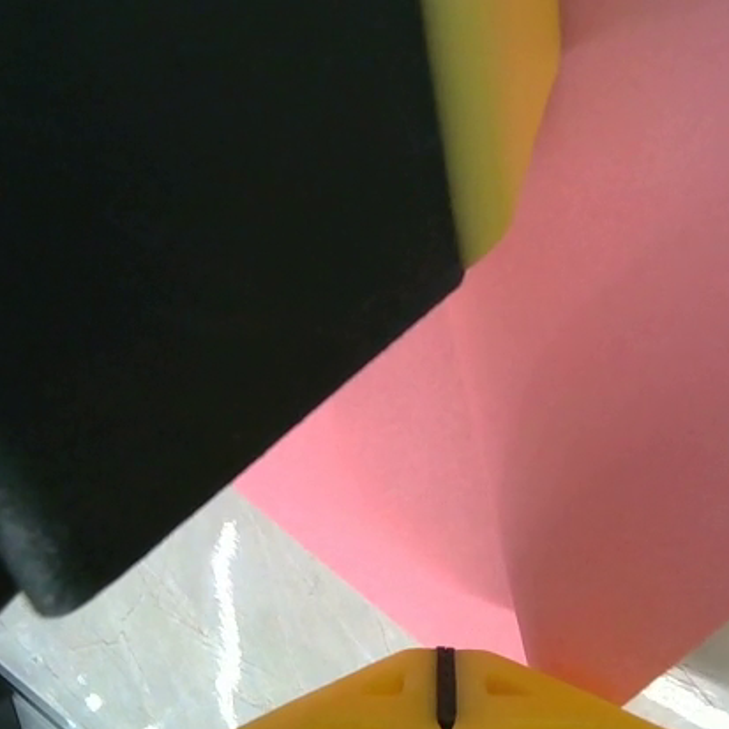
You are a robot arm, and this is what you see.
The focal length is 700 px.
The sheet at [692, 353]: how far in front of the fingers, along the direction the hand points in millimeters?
5 mm
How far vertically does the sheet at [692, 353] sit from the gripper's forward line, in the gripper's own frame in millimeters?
46 mm up
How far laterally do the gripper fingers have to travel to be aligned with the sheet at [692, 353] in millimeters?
27 mm to the right
